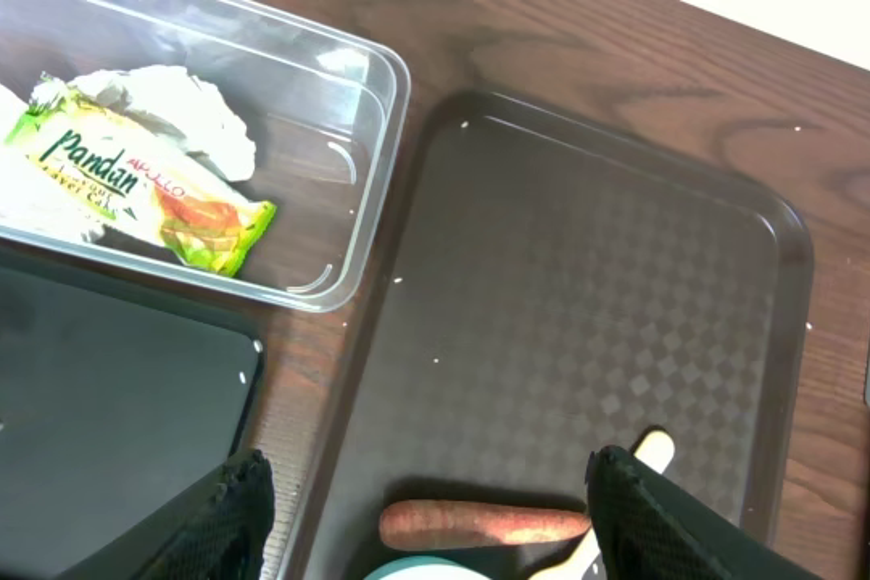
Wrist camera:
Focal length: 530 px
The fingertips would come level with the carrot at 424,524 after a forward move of 5 in.
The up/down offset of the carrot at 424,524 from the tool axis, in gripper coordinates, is 7 in down.
